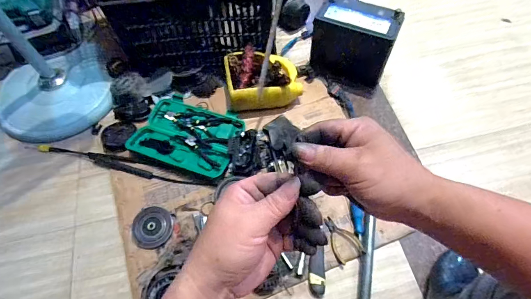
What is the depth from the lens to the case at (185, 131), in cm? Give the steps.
Edges: (136, 131), (227, 166)
Physical size across the line of sight ≈ 28.8 cm
Apparent size = √((227 - 136)² + (166 - 131)²) = 97 px
Focal length ≈ 320 px
Depth = focal length · physical size / apparent size = 320 · 28.8 / 97 = 95.0 cm
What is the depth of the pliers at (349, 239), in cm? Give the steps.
Edges: (324, 218), (346, 262)
Physical size across the line of sight ≈ 12.0 cm
Apparent size = √((346 - 324)² + (262 - 218)²) = 49 px
Depth = focal length · physical size / apparent size = 320 · 12.0 / 49 = 78.4 cm
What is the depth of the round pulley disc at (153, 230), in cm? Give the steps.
Edges: (131, 227), (173, 227)
Physical size across the line of sight ≈ 10.7 cm
Apparent size = 173 - 131 = 42 px
Depth = focal length · physical size / apparent size = 320 · 10.7 / 42 = 81.5 cm
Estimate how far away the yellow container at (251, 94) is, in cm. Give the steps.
Edges: (225, 87), (303, 87)
Physical size across the line of sight ≈ 23.4 cm
Apparent size = 303 - 225 = 78 px
Depth = focal length · physical size / apparent size = 320 · 23.4 / 78 = 96.0 cm
